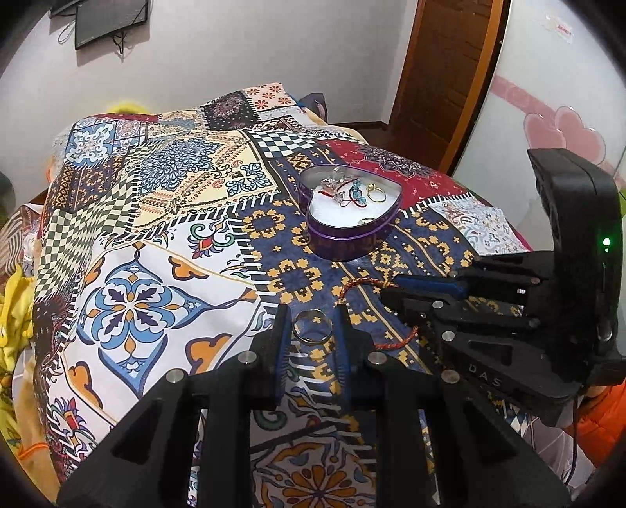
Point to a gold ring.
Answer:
(375,193)

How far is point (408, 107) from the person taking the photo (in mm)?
1655

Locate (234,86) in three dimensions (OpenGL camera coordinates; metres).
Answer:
(-0.458, 0.959, -1.098)

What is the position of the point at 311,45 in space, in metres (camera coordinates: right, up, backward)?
(-0.013, 1.315, -1.111)

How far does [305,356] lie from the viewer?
0.14 metres

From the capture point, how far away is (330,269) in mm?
191

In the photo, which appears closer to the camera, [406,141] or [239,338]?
[239,338]

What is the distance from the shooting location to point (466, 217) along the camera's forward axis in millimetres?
223

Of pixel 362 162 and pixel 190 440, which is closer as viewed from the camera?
pixel 190 440

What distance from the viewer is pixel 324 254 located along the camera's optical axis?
0.19m

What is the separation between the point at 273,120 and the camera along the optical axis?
1.910 ft

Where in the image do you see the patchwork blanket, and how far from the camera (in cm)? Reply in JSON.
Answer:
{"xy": [157, 250], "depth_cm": 18.4}

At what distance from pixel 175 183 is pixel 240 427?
0.903ft

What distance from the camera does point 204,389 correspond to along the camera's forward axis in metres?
0.06

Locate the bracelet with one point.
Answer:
(364, 280)

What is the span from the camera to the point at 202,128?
537mm

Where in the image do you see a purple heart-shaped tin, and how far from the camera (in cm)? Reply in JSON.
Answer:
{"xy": [351, 239], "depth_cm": 17.9}

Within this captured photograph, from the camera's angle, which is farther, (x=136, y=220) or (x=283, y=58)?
(x=283, y=58)

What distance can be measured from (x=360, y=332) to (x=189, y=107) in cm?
145.1

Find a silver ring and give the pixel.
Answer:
[313,326]

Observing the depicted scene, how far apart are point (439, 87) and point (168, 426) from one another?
6.749ft

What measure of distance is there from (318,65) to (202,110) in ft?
3.63
